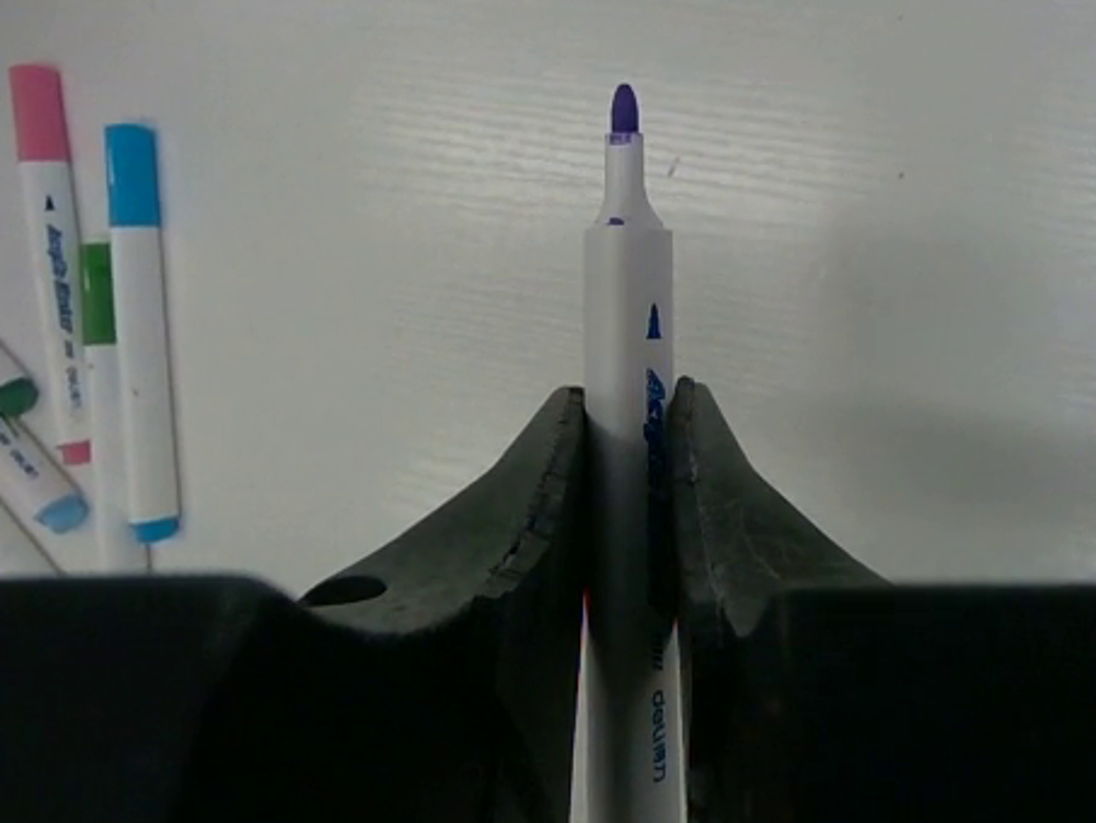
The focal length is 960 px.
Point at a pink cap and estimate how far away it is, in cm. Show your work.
Location: (37, 83)
Edge pixels: (33, 63), (44, 159)
Size in the image = sqrt((44 - 33)^2 + (159 - 63)^2) = 97 px
True size ≈ 3.0 cm
Depth = focal length * true size / size in the image = 960 * 3.0 / 97 = 29.7 cm
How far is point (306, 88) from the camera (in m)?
0.264
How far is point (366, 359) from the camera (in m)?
0.260
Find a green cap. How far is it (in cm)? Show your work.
Location: (95, 252)
Edge pixels: (96, 242), (99, 342)
Size in the image = sqrt((99 - 96)^2 + (342 - 242)^2) = 100 px
True size ≈ 2.9 cm
Depth = focal length * true size / size in the image = 960 * 2.9 / 100 = 27.8 cm
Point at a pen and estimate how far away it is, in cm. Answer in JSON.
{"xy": [627, 248], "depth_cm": 12.3}
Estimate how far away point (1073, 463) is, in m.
0.205
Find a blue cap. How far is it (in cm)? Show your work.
Location: (127, 144)
Edge pixels: (128, 123), (135, 227)
Size in the image = sqrt((135 - 128)^2 + (227 - 123)^2) = 104 px
True size ≈ 3.1 cm
Depth = focal length * true size / size in the image = 960 * 3.1 / 104 = 28.6 cm
